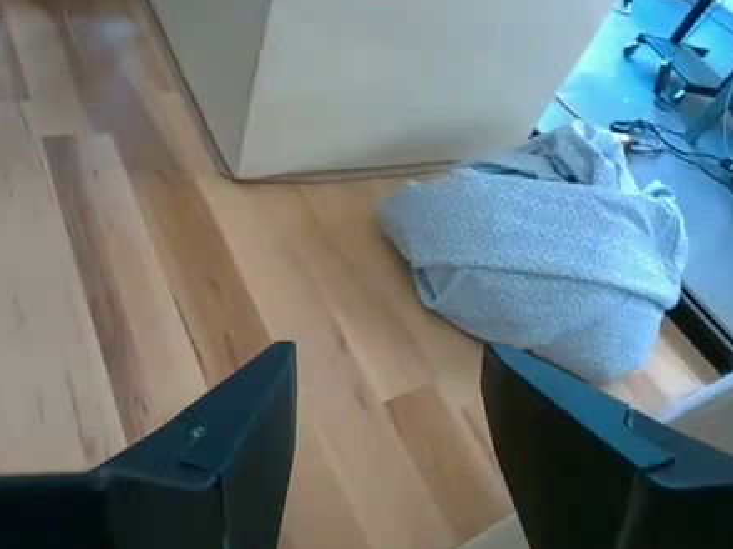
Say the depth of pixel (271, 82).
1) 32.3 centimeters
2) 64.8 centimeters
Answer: 1)
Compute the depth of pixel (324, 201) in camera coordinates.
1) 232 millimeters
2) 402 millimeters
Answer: 2)
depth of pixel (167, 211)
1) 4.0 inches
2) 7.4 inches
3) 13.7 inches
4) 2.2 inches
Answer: 3)
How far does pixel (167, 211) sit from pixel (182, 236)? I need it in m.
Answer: 0.023 meters.
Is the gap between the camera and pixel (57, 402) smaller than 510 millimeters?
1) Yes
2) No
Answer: 1)
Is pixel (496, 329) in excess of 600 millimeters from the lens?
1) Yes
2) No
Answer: 2)
